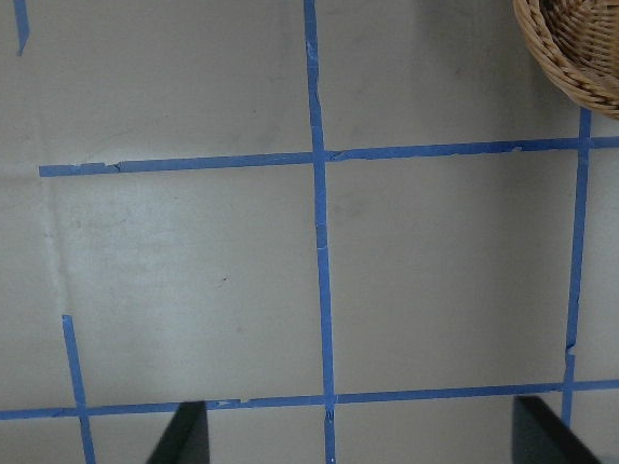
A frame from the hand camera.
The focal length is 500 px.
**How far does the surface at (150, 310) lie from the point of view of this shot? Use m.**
0.478

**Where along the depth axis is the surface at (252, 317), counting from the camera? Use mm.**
479

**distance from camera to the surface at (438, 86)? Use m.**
0.430

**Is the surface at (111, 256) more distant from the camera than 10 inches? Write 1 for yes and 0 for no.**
1

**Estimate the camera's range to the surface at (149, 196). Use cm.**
45.4

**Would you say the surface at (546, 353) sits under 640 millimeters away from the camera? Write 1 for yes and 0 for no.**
1

